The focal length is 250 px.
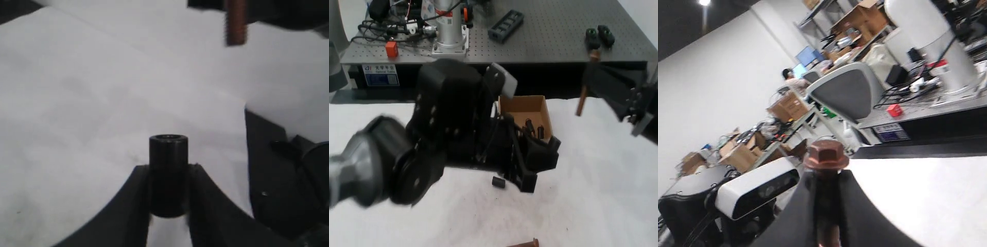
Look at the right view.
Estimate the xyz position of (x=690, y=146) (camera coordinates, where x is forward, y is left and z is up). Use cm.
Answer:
(399.6, 209.3, -52.8)

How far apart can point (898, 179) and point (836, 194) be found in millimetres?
569

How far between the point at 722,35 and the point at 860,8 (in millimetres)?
2367

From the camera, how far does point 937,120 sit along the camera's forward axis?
2.185ft

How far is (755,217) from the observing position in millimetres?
269

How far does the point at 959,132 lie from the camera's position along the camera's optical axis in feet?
2.105

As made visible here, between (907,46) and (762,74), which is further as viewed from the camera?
(762,74)

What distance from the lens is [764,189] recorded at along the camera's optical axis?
9.50 inches

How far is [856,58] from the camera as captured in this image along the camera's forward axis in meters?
3.593

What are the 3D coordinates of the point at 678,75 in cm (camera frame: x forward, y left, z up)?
(404.5, 229.7, 58.2)

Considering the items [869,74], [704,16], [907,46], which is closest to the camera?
[869,74]

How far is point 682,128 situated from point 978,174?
4.305m

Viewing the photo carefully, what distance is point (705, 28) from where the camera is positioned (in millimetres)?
4239

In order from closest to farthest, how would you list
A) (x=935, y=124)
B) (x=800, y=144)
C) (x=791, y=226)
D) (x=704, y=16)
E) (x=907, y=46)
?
(x=791, y=226) → (x=935, y=124) → (x=800, y=144) → (x=907, y=46) → (x=704, y=16)

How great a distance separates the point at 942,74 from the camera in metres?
0.660

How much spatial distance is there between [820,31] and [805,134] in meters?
2.368

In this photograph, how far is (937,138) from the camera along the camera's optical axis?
2.230 feet

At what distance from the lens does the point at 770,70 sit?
4594 mm

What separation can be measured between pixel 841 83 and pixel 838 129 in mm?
2055

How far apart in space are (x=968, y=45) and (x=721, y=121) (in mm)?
4017

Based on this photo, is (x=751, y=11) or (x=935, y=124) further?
(x=751, y=11)

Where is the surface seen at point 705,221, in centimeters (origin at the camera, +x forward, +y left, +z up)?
(23.4, 10.8, -10.0)
